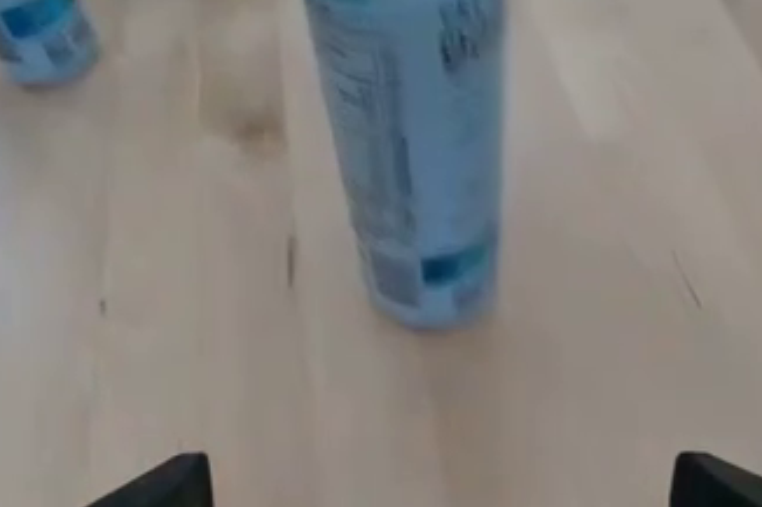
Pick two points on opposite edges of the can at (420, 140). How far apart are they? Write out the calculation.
Physical size ≈ 5.3 cm
Endpoints: (335, 140), (501, 140)
Size in pixels = 501 − 335 = 166 px
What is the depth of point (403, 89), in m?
0.214
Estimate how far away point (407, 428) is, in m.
0.296
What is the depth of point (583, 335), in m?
0.307
